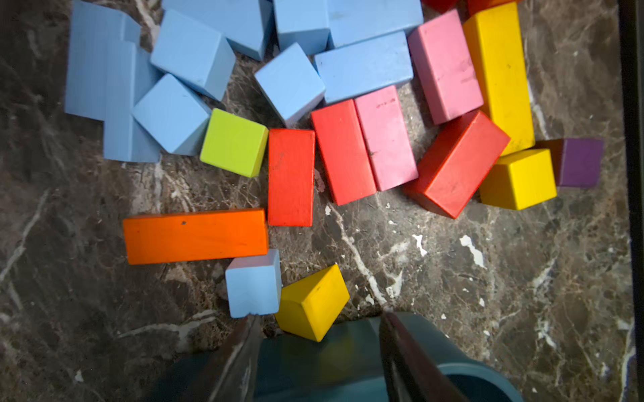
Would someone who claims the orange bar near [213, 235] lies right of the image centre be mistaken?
Yes
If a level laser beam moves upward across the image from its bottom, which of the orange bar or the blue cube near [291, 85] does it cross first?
The orange bar
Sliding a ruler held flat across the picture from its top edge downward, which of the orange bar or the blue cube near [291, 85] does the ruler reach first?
The blue cube
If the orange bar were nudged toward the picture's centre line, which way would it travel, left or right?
Right
